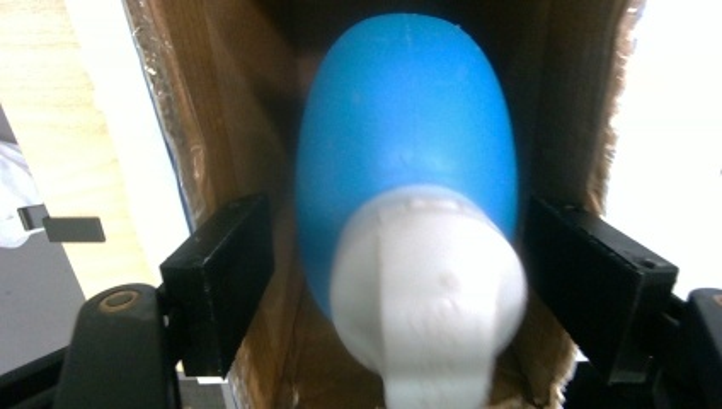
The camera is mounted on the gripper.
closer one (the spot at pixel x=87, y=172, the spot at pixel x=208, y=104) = the spot at pixel x=208, y=104
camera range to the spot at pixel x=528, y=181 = 10.9 cm
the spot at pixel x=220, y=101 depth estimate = 10.2 cm
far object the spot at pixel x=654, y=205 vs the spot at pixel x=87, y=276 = the spot at pixel x=87, y=276
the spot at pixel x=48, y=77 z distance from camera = 24.7 cm
